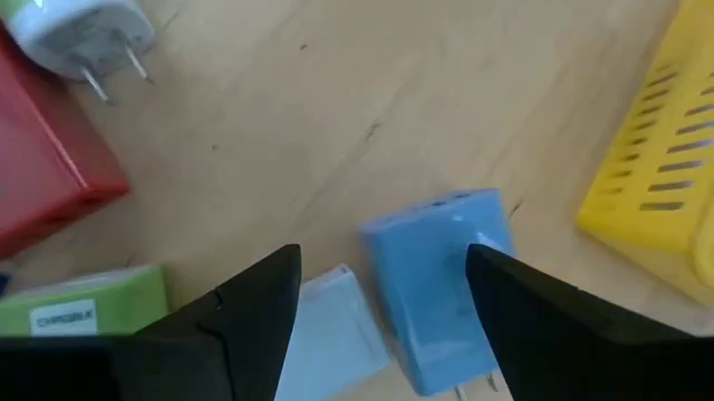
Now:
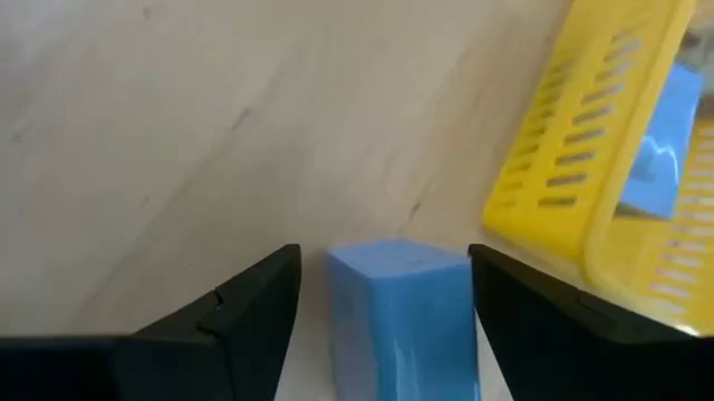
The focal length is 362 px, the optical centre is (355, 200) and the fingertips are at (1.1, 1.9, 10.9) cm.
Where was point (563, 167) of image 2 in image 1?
[667, 174]
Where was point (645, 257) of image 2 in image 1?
out of view
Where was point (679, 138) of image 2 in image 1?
out of view
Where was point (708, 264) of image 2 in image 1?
out of view
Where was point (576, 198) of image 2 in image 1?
[682, 203]
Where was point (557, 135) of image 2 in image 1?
[659, 144]
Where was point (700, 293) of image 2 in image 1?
out of view
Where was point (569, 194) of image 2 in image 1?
[675, 199]
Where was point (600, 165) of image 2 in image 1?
[708, 173]
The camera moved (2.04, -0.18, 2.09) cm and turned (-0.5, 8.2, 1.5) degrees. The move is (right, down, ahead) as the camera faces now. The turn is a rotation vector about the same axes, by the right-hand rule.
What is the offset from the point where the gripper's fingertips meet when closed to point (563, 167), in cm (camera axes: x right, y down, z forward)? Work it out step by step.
Match in image 1: (667, 174)
Lens distortion: small
With the camera's turn undone = (667, 174) rotated by (0.5, -8.2, -1.5) degrees = (586, 167)
Shift in x = 586 - 563 = 23 px
Pixels from centre = 586 - 355 = 231 px
Depth = (focal length * move right - pixels from centre * move ahead) / shift = (362 * 2.04 - 231 * 2.09) / 23 = (738.48 - 482.79) / 23 = 255.69 / 23 = 11.1 cm
Right of the camera = (x - centre x) * depth / focal length = (563 - 355) * 11.1 / 362 = 6.4 cm
Down from the camera = (y - centre y) * depth / focal length = (167 - 200) * 11.1 / 362 = -1.0 cm
Offset = (right, down, depth) - fingertips = (6.4, -1.0, 11.1) - (1.1, 1.9, 10.9) = (5.3, -2.9, 0.2) cm
Would the fingertips close on that exact spot? no
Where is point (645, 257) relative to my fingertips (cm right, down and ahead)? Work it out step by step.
Match in image 1: out of view, so can't triangulate
Depth by eye ≈ 14.9 cm
Right of the camera ≈ 12.1 cm
Down from the camera ≈ 2.4 cm
Offset = (right, down, depth) - fingertips = (12.1, 2.4, 14.9) - (1.1, 1.9, 10.9) = (11.0, 0.5, 4.0) cm
Would the fingertips close on that exact spot? no
